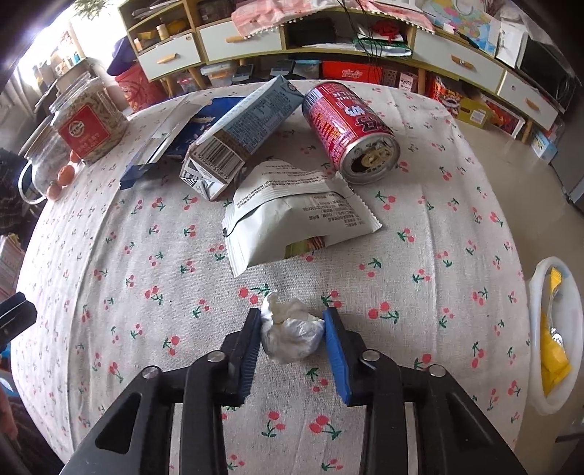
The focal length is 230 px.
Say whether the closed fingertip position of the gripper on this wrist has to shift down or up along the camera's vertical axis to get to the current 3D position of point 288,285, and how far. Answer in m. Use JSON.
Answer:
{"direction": "up", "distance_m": 0.020}

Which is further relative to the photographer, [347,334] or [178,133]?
[178,133]

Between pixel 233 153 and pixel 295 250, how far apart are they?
7.5 cm

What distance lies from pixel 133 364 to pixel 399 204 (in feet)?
0.750

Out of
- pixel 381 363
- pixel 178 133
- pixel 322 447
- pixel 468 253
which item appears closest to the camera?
pixel 381 363

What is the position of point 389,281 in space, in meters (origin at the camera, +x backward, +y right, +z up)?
(-0.128, 0.059, -0.015)

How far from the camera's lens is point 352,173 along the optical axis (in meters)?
0.148

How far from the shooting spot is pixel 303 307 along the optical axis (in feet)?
0.391

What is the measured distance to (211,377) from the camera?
0.215ft

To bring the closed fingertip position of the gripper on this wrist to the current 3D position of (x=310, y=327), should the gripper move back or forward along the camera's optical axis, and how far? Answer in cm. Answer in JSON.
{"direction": "back", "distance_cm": 2.2}

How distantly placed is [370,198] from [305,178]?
49 millimetres

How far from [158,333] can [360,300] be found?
13.4cm

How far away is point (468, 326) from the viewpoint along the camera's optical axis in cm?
11.0

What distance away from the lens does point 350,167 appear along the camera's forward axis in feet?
0.464

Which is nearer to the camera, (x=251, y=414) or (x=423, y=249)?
(x=251, y=414)

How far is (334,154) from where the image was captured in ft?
0.450

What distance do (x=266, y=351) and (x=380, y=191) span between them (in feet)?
0.436

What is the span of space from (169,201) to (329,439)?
0.215 m

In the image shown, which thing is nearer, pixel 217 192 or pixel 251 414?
pixel 251 414

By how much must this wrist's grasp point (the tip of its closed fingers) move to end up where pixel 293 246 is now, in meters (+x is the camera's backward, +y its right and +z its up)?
(0.005, -0.001, 0.042)

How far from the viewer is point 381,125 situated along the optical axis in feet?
0.395

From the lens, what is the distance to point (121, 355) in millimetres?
122

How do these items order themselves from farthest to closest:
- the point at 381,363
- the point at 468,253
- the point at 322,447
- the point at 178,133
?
the point at 178,133 → the point at 468,253 → the point at 322,447 → the point at 381,363

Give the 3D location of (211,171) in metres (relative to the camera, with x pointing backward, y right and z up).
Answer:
(-0.125, -0.050, 0.053)

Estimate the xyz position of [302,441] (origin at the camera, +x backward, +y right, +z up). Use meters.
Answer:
(-0.095, 0.005, -0.103)

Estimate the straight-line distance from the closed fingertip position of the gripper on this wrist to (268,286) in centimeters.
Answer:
2.5

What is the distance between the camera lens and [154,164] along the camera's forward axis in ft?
0.648
